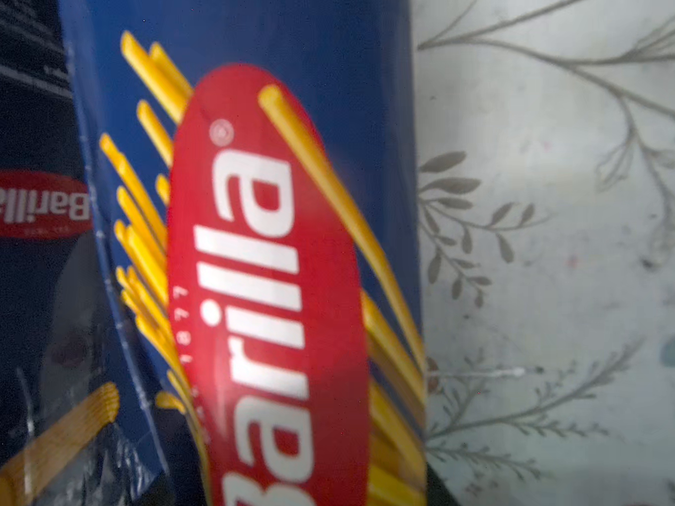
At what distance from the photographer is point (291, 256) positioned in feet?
0.18

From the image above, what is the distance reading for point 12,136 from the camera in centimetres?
7.0

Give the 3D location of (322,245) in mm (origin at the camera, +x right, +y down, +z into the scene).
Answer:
(-3, -1, 55)

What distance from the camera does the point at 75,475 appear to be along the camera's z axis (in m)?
0.08

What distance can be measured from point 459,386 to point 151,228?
0.09 meters

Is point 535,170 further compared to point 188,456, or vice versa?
point 535,170

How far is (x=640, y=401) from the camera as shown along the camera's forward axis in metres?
0.09

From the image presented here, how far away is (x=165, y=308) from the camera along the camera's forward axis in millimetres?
58

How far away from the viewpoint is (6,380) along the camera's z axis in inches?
2.64

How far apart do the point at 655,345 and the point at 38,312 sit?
0.489ft

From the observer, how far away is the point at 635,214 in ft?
0.29

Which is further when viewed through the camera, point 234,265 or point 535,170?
point 535,170

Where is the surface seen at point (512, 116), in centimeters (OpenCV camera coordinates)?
(4.3, -3.2, 9.0)

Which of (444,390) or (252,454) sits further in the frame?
(444,390)

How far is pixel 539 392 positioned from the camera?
9.4 centimetres

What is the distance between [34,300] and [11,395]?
0.02 metres

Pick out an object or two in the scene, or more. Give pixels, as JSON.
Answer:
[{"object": "narrow Barilla spaghetti box", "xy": [253, 46]}]
